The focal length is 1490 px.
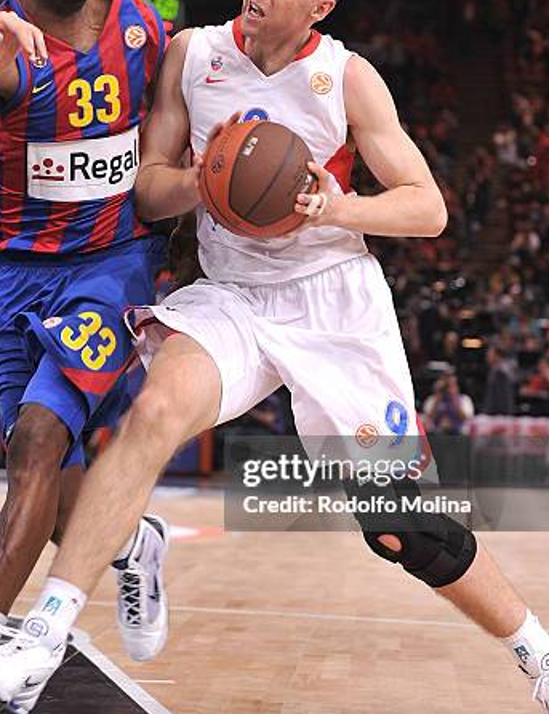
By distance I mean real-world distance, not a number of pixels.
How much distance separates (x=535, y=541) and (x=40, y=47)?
611cm

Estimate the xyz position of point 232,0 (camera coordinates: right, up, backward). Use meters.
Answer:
(-0.50, 4.26, -17.66)

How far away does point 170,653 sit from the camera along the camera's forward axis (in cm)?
504

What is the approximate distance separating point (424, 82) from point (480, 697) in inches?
588

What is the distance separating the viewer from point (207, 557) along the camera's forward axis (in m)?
7.86

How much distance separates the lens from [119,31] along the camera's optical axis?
4.17 m

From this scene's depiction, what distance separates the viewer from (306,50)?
13.3ft

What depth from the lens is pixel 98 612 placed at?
5875 mm

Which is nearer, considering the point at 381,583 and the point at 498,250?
the point at 381,583

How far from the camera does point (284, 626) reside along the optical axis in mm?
5689

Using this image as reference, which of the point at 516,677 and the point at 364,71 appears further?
the point at 516,677

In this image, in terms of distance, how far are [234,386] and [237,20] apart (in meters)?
1.12

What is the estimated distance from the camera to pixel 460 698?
14.5ft

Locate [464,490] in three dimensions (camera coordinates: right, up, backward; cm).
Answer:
(139, -97, -1087)

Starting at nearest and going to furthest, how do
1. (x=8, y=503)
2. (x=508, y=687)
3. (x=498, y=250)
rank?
(x=8, y=503) < (x=508, y=687) < (x=498, y=250)

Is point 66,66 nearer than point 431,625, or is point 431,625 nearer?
point 66,66

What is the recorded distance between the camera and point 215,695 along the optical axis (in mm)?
4348

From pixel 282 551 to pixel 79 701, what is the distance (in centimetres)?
420

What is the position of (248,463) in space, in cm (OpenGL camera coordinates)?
(-20, -83, -1158)

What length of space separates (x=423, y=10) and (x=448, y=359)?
298 inches

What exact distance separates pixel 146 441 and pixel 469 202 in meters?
13.4

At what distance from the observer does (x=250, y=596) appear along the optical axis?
652cm

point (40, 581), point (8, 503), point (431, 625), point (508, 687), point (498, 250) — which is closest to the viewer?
point (8, 503)
